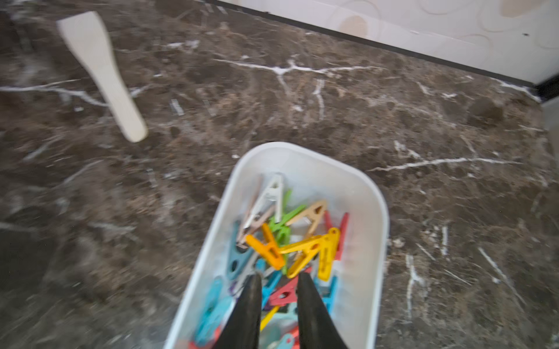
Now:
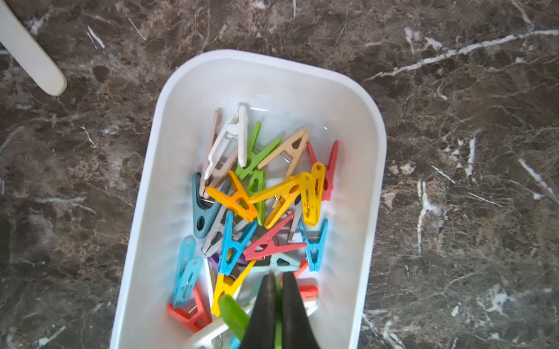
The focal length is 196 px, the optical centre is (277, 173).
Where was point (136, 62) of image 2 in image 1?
[203, 130]
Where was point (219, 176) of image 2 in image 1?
[255, 227]
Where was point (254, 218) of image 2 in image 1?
[281, 267]
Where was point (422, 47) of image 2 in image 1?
[406, 155]
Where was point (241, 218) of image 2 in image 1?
[269, 266]
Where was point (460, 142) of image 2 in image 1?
[436, 228]
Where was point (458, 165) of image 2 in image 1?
[436, 245]
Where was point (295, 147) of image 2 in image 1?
[316, 212]
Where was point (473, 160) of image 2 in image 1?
[446, 243]
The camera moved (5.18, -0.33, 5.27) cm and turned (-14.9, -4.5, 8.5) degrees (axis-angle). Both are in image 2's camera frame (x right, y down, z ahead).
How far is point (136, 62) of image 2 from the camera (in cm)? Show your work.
In image 1: (203, 130)
Lens distortion: small, but non-square pixels can throw off triangulation
Depth ≈ 20.1 cm
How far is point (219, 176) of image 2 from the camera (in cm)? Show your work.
In image 1: (255, 227)
Lens distortion: small
Corrected for the turn = (255, 227) rotated by (14.9, 4.5, -8.5) degrees = (275, 176)
Parallax in x = 275 − 219 = 56 px
Pixels from centre = 275 − 277 = -2 px
Depth = (focal length × move right − pixels from centre × move ahead) / parallax = (196 × 5.18 − (-2) × 5.27) / 56 = (1015.28 − (-10.54)) / 56 = 1025.82 / 56 = 18.3 cm
